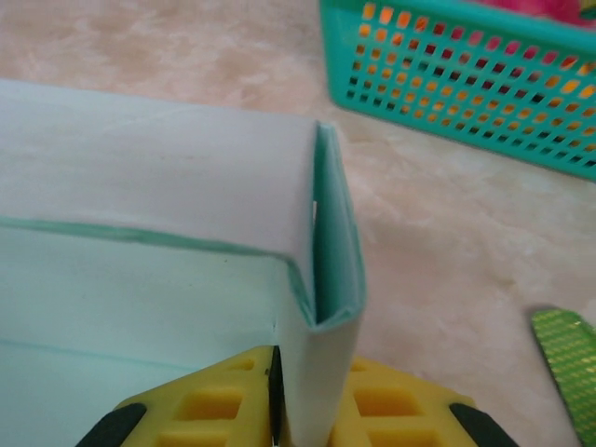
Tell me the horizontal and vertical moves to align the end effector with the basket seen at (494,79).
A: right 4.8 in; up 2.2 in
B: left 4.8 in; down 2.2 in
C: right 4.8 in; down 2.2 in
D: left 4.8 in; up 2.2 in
A

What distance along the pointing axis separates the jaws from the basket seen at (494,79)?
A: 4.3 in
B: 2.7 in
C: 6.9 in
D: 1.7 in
C

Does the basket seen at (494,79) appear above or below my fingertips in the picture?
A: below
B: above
B

